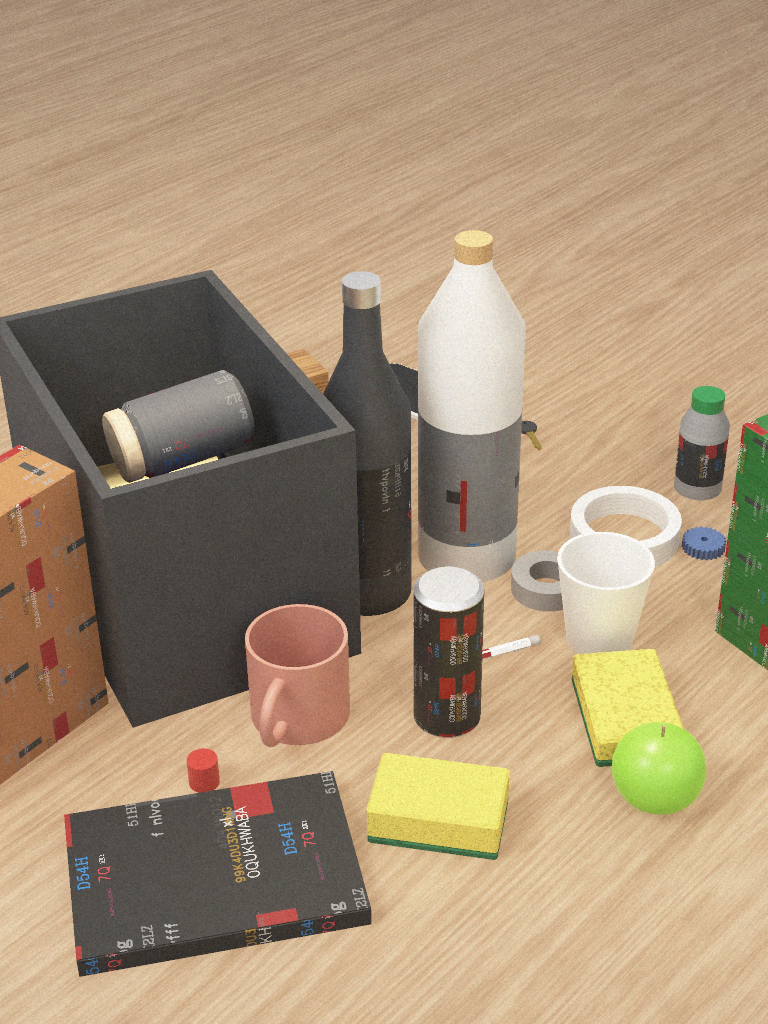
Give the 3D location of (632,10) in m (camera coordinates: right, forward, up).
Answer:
(0.406, 2.691, 0.820)

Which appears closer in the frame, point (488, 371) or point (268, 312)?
point (488, 371)

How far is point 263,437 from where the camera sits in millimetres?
1424

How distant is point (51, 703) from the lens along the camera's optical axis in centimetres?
126.4

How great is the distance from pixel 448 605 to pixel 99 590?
275 mm

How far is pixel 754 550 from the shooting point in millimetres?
1308

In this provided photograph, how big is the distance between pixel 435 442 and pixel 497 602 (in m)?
0.155

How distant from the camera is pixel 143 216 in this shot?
81.51 inches

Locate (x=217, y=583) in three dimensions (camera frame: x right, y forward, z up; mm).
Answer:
(-128, 1262, -55)

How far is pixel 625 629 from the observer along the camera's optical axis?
52.75 inches

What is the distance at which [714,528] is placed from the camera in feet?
4.953

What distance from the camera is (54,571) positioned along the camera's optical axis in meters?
1.213

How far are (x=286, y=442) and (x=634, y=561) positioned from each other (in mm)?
322

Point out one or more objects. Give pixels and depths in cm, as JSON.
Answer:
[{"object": "jar", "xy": [179, 426], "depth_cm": 132.5}, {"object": "can", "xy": [447, 651], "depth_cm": 123.0}]

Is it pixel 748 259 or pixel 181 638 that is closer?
pixel 181 638

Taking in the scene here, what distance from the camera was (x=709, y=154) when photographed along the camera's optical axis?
2.208 metres

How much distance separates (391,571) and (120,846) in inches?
13.66

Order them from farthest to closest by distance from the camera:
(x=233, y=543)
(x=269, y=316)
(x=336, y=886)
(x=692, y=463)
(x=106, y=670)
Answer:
(x=269, y=316)
(x=692, y=463)
(x=106, y=670)
(x=233, y=543)
(x=336, y=886)
